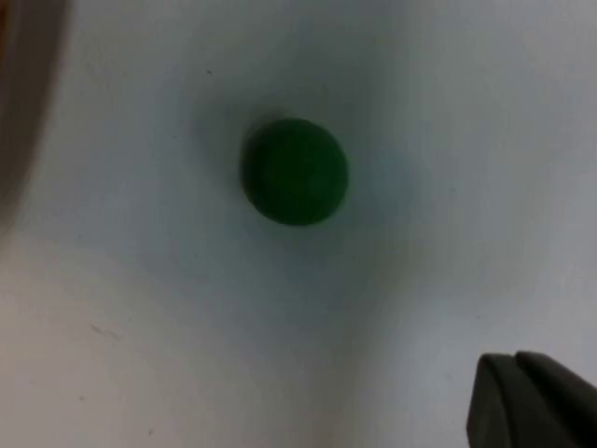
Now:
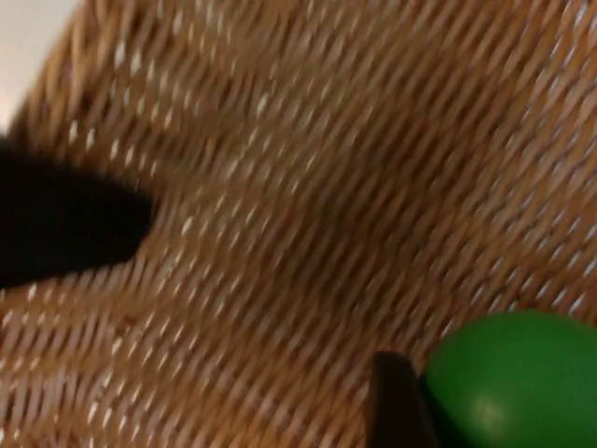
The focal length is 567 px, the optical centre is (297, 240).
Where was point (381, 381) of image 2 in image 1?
on the gripper
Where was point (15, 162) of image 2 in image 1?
moved
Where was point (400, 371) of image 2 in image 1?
on the gripper
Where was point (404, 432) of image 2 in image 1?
on the gripper
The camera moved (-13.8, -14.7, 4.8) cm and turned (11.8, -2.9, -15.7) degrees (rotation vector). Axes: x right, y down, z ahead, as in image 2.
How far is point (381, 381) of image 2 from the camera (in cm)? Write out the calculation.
Same point in image 1: it moves with the camera, so can't triangulate
Depth by eye ≈ 10.4 cm
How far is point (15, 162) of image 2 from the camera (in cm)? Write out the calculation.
Same point in image 1: it moved, so can't triangulate
Depth by eye ≈ 13.6 cm
